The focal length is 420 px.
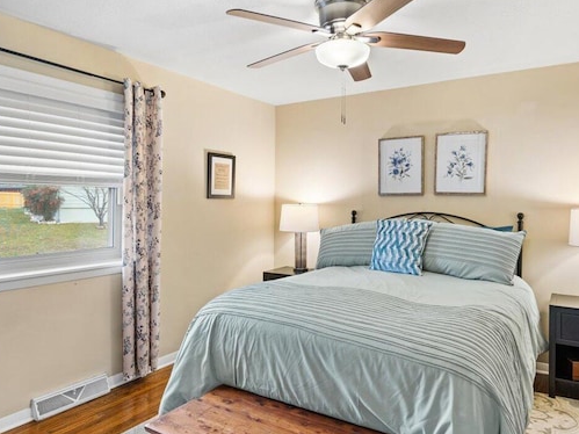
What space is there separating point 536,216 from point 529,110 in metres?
0.83

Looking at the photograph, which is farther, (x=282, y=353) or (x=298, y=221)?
(x=298, y=221)

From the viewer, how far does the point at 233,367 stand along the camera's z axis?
2.01 metres

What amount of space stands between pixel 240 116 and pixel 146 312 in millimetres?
2059

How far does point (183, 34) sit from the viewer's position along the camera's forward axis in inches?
107

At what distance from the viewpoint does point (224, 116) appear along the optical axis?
13.1 feet

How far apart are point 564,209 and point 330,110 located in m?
2.29

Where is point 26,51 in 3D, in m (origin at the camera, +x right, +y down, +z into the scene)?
(-1.57, -0.99, 2.62)

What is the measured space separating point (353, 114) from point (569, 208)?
2057 millimetres

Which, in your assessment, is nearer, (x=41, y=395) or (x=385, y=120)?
(x=41, y=395)

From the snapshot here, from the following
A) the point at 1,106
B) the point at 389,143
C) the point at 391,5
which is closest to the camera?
the point at 391,5

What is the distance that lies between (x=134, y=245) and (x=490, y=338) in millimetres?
2436

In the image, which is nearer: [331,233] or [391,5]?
[391,5]

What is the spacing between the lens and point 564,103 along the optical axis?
3038 mm

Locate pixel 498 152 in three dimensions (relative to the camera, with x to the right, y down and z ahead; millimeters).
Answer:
(1713, -528, 3325)

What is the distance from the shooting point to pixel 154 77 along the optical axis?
3338 mm

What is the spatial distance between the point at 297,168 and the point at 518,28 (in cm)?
248

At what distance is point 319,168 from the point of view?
4.33 meters

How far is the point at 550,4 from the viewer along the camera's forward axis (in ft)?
6.99

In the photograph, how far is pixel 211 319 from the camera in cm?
216

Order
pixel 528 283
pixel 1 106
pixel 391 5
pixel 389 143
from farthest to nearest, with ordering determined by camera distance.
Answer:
pixel 389 143 → pixel 528 283 → pixel 1 106 → pixel 391 5

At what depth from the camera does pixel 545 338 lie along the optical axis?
3.09 m

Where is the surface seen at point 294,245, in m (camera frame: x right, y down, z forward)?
(0.05, 0.31, 4.51)
